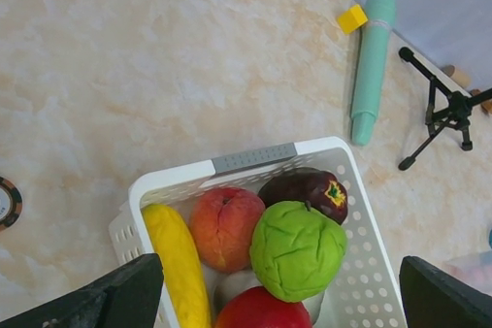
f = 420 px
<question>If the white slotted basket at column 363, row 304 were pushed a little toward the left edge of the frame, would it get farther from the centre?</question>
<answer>No</answer>
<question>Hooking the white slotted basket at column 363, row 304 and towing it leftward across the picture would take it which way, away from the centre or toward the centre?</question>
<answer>Toward the centre</answer>
